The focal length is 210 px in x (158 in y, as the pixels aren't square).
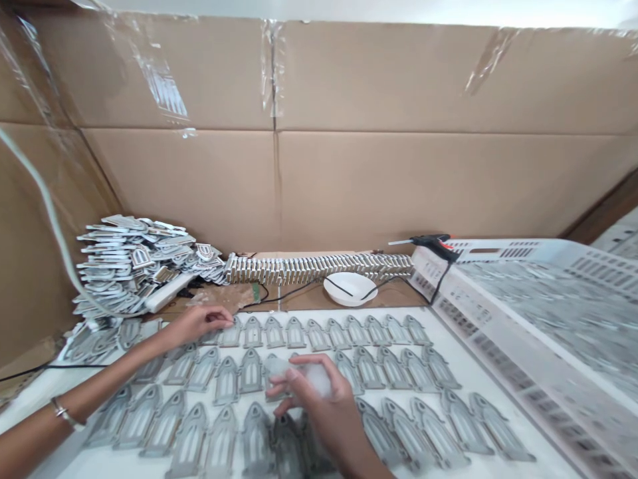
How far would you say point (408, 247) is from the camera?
62.2 cm

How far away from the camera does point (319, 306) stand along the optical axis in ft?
1.56

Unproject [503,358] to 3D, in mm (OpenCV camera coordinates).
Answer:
(289, 254, 380)

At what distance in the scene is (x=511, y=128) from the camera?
1.563 ft

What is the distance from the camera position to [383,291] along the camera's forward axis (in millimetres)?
550

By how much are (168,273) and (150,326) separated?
13.7 cm

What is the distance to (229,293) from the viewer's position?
18.32 inches

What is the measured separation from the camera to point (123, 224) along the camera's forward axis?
362mm

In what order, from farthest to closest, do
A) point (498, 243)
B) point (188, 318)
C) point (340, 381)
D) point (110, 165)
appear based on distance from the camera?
point (498, 243) → point (110, 165) → point (188, 318) → point (340, 381)

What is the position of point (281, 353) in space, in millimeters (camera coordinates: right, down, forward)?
(-68, 265, 361)

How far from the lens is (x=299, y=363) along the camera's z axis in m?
0.27

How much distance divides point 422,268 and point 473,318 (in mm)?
158

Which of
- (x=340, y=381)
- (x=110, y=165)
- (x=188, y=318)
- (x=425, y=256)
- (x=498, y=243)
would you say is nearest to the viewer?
(x=340, y=381)

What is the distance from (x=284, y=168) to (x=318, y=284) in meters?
0.38

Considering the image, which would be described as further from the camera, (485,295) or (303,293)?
(303,293)

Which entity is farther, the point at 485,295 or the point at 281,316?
the point at 281,316

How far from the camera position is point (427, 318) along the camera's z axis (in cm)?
48.6

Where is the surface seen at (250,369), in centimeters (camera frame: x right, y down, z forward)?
(-11.2, 28.2, 33.0)

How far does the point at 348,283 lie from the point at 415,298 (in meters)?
0.17

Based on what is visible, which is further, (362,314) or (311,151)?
(362,314)

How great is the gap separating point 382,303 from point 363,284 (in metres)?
0.07

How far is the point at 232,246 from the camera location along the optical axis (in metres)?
0.52

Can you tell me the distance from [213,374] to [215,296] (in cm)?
18.8
